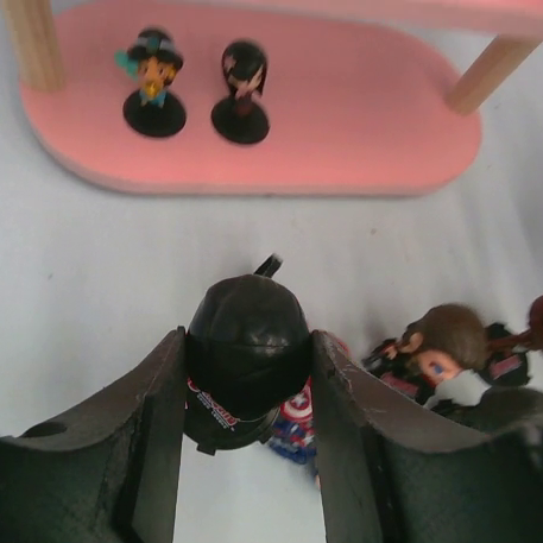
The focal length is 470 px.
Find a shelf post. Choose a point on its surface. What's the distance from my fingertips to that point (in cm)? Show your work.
Where the fingertips would meet: pixel (250, 344), depth: about 14.9 cm
Shelf post: pixel (44, 50), depth: about 30.3 cm
Forward = object depth - fingertip depth = 30.3 - 14.9 = 15.4 cm
Right of the fingertips: about -13.8 cm
Down from the fingertips: about -17.5 cm
Distance = sqrt(forward^2 + right^2 + down^2) = sqrt(15.4^2 + (-13.8)^2 + (-17.5)^2) = 27.1 cm
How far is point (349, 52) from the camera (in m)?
0.423
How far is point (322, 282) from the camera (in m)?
0.369
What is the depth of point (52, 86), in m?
0.333
